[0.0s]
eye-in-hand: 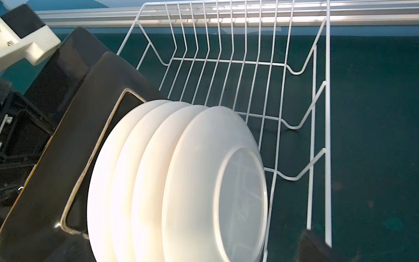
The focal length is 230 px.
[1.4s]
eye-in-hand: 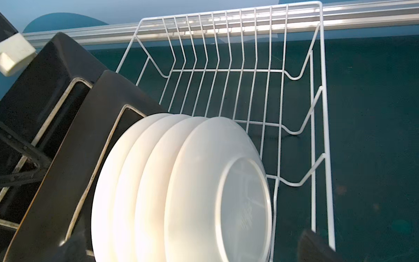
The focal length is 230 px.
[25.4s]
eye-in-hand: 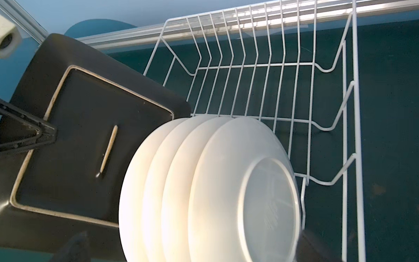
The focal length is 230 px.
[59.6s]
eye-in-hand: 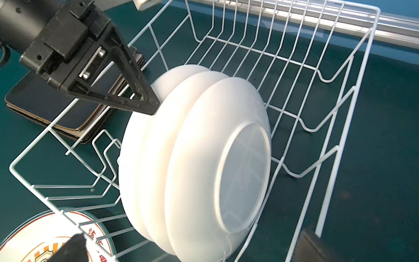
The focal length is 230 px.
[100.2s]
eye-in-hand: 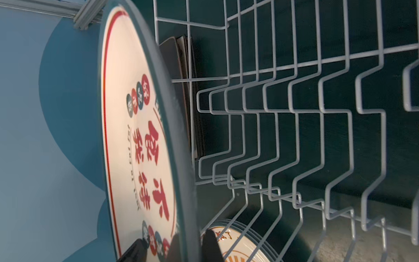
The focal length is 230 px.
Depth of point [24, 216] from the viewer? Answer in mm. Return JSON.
{"value_mm": 638}
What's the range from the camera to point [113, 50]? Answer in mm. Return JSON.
{"value_mm": 153}
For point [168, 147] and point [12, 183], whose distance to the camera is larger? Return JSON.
{"value": "point [12, 183]"}
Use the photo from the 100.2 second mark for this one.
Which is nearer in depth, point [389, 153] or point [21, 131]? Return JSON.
{"value": "point [389, 153]"}
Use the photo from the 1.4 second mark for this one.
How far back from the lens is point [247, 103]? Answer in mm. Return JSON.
{"value_mm": 440}
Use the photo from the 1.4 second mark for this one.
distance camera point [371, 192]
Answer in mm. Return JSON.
{"value_mm": 343}
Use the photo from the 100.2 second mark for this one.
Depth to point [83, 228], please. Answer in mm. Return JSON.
{"value_mm": 749}
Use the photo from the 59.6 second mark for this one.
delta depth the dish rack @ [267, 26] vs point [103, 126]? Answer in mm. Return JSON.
{"value_mm": 76}
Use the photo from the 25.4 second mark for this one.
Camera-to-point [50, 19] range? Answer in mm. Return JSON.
{"value_mm": 638}
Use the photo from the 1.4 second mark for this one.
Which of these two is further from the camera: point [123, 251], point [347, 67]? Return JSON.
{"value": "point [347, 67]"}
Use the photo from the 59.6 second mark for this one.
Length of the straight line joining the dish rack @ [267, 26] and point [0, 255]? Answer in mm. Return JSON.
{"value_mm": 587}
